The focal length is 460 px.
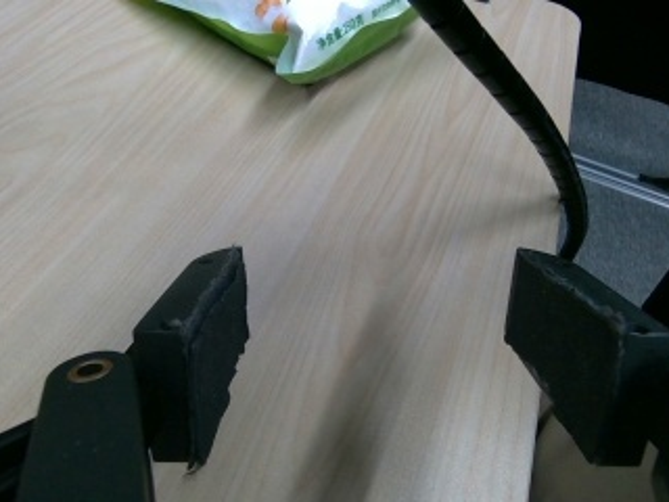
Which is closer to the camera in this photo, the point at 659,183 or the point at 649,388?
the point at 649,388

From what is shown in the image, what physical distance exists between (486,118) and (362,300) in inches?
5.73

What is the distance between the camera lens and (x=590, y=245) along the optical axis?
1.084m

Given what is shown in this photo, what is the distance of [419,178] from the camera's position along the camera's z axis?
0.224 m

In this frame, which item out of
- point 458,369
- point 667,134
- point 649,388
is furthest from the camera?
point 667,134

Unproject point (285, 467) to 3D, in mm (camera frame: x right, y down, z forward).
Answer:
(-15, 68, 142)

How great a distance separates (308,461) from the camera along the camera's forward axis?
144 millimetres

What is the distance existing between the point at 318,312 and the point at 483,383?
66mm

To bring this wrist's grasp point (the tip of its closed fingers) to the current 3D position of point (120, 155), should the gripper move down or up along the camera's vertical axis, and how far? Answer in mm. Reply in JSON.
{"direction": "up", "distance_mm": 52}

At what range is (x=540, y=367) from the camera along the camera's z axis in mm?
89

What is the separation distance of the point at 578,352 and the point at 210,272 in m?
0.069

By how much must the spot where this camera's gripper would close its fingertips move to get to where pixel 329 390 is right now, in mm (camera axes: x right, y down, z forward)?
(-12, 41, 45)

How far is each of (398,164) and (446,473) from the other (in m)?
0.142

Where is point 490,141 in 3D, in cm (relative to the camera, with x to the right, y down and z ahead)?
(8.6, -6.0, 24.8)

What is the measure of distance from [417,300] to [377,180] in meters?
0.067

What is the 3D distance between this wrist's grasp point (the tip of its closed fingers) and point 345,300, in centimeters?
6.8

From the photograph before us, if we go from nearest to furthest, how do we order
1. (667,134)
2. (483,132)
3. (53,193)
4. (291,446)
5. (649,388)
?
(649,388) < (291,446) < (53,193) < (483,132) < (667,134)

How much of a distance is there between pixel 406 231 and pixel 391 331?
0.051 metres

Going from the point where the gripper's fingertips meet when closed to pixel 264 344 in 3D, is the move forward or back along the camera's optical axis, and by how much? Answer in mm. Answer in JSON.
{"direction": "forward", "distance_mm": 52}

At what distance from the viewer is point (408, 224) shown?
206mm

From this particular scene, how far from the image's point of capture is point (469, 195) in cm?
22.2

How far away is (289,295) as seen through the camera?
17.8 centimetres

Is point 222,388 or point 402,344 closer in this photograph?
point 222,388

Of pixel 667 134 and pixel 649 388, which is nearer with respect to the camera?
pixel 649 388

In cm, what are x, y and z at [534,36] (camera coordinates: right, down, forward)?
(14.4, -15.4, 32.4)

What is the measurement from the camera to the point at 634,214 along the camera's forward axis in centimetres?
116.0

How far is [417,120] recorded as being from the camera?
0.825 feet
